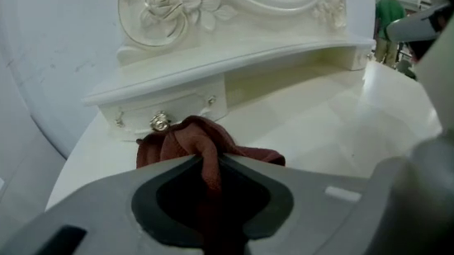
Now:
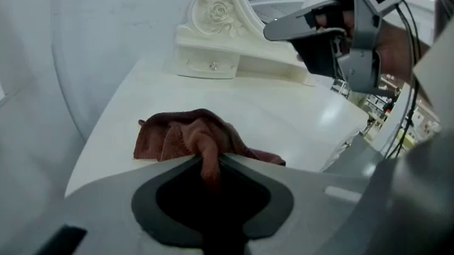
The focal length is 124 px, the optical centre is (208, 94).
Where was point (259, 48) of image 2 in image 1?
[265, 32]
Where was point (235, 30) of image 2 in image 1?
[212, 15]
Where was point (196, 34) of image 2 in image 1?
[144, 51]
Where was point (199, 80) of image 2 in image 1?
hidden
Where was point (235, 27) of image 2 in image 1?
[210, 11]
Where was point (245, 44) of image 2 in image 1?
[240, 34]
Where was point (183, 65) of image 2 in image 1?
[120, 127]
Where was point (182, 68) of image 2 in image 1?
[122, 130]
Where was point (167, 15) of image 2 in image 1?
[104, 39]
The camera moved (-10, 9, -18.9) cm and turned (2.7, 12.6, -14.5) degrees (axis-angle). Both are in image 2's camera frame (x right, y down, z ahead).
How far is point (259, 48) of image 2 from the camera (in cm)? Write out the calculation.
Match in image 1: (265, 32)
Lens distortion: too large to triangulate
Estimated depth ≈ 47.2 cm
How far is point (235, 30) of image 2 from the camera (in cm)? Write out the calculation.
Match in image 1: (212, 15)
Lens distortion: too large to triangulate
Estimated depth ≈ 40.8 cm
